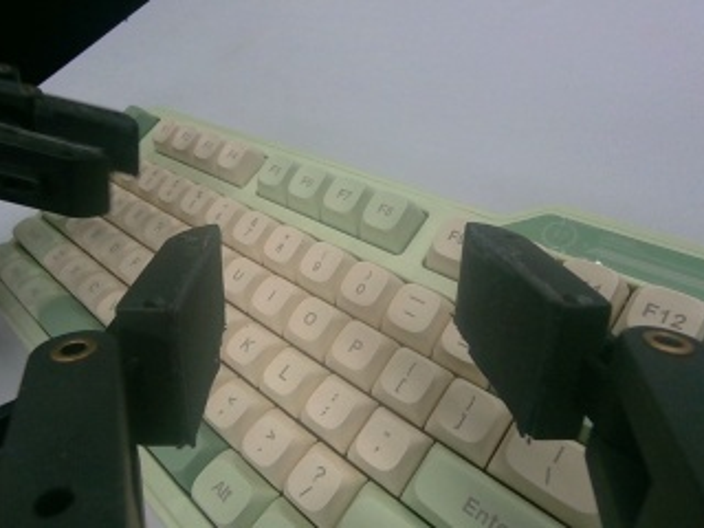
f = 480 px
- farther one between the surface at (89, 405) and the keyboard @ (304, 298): The keyboard @ (304, 298)
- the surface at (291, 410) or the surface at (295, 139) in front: The surface at (291, 410)
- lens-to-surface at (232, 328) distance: 6.5 inches
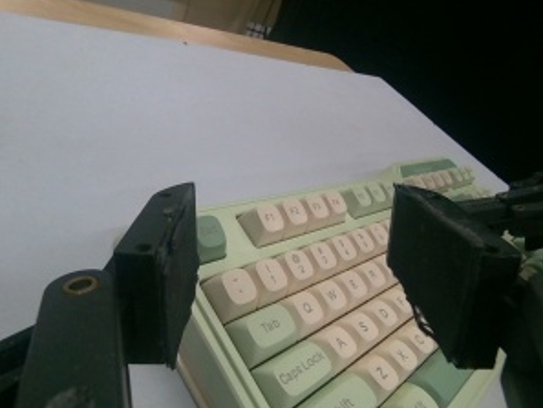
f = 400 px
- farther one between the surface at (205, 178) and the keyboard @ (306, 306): The surface at (205, 178)
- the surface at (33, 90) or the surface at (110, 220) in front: The surface at (110, 220)
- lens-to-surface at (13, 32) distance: 10.6 inches
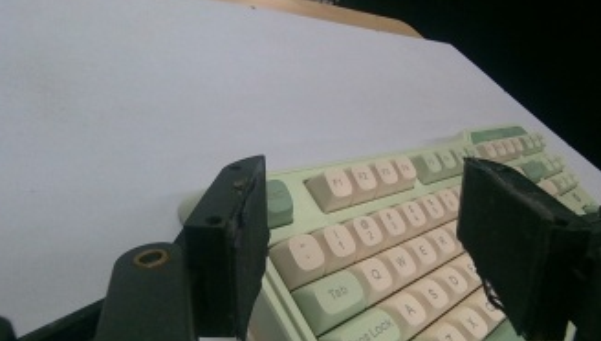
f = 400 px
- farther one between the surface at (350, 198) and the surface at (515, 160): The surface at (515, 160)
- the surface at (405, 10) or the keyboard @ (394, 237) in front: The keyboard @ (394, 237)
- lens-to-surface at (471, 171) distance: 3.8 inches
